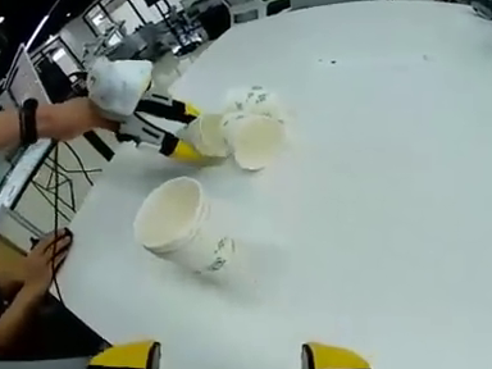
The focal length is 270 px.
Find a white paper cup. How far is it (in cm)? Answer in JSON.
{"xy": [191, 237], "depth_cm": 21.9}
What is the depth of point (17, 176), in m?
0.572
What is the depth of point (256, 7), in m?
1.554
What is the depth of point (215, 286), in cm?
29.0
